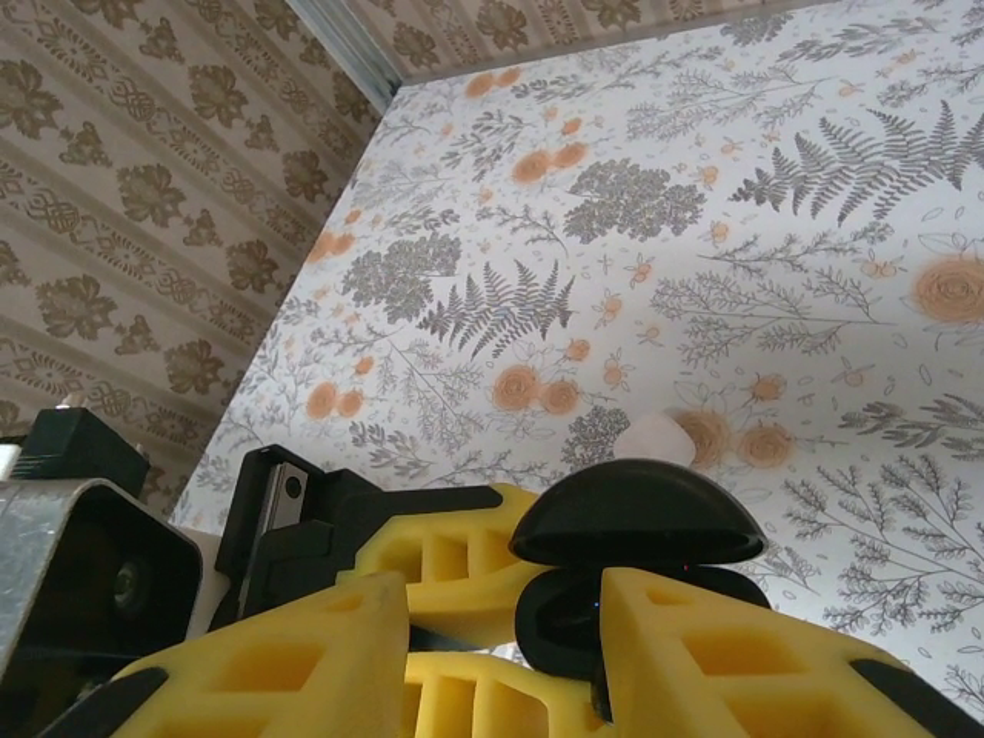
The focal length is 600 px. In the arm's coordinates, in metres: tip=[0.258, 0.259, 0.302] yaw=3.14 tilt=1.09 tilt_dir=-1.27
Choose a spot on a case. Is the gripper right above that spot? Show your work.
Case: pixel (638, 531)
Where the gripper would land: (581, 625)
Gap right in the image ≈ 0.018 m
Gap up in the image ≈ 0.012 m
Image right, in the arm's axes = (cos(yaw), sin(yaw)) = (cos(3.14), sin(3.14)) = (-1.000, 0.002)
Image up, in the arm's axes = (-sin(yaw), cos(yaw)) = (-0.002, -1.000)
Move = gap right · image right + gap up · image up = 0.018 · (-1.000, 0.002) + 0.012 · (-0.002, -1.000) = (-0.018, -0.012) m
New position = tip + move = (0.258, 0.259) + (-0.018, -0.012) = (0.240, 0.247) m
Distance to move = √((-0.018)² + (-0.012)²) = 0.022 m
Lined up (within 0.02 m)? 0.022 ≥ 0.02, so no
